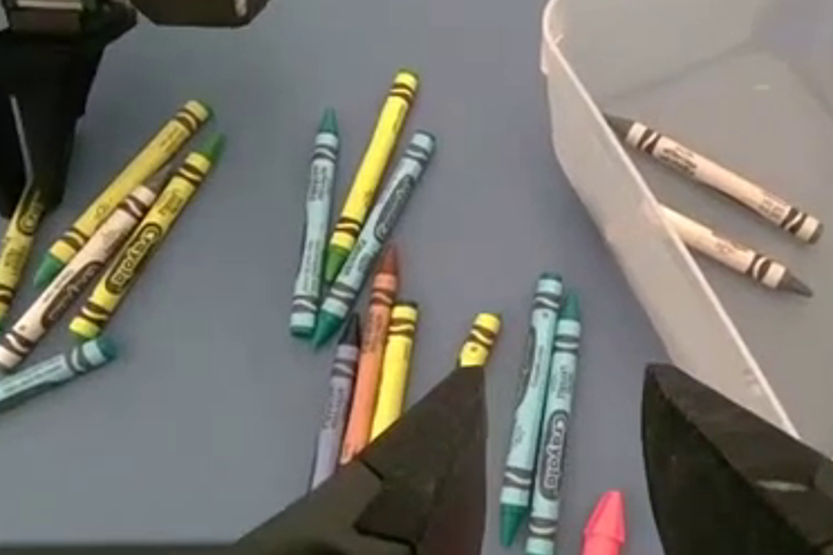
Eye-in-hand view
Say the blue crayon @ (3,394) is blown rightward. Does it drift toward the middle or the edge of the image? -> the middle
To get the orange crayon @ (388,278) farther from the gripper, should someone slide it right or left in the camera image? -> left
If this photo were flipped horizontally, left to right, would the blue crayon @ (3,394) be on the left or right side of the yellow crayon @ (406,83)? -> right
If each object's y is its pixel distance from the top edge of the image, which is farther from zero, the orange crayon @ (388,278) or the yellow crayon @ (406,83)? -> the orange crayon
